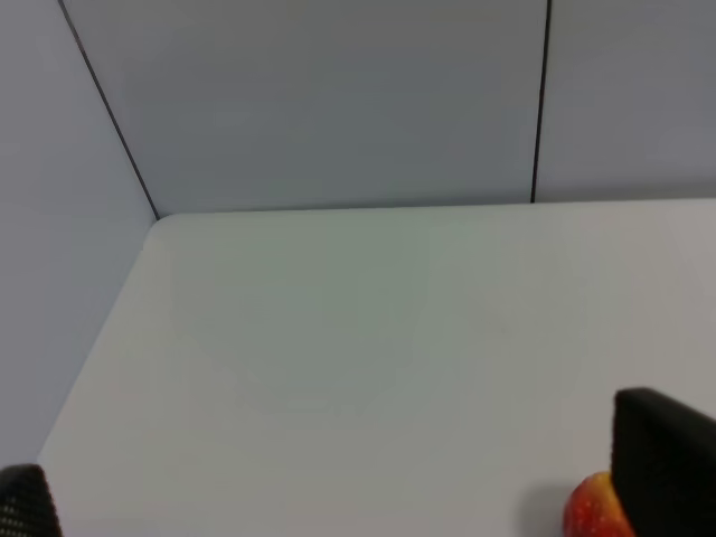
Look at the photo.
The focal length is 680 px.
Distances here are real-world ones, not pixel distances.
How far is the point at (73, 407) from the point at (58, 443)?
Answer: It's about 3.4 cm.
The point at (73, 407) or the point at (646, 220), which one's closer?
Answer: It looks like the point at (73, 407) is nearer.
Estimate the extra distance from the camera to the point at (486, 63) compared with the point at (175, 442).
Answer: Roughly 8.4 cm farther from the camera.
i need the depth for the point at (244, 132)
Answer: 68.2 cm from the camera.
The point at (575, 68) is how far from the camera?
Answer: Approximately 61.6 cm.
